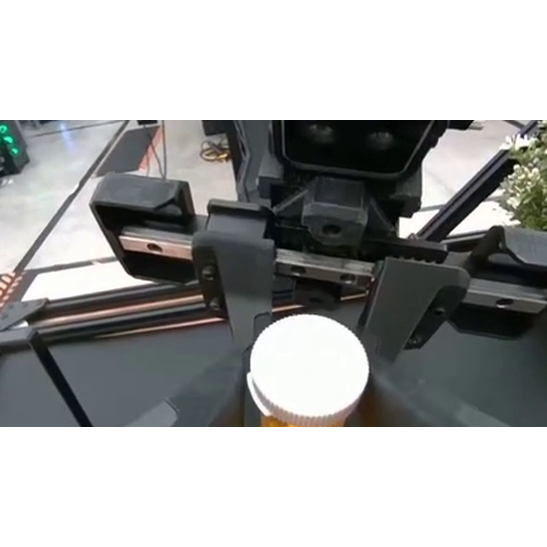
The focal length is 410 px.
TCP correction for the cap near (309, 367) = 0.1 centimetres right / 1.1 centimetres up.
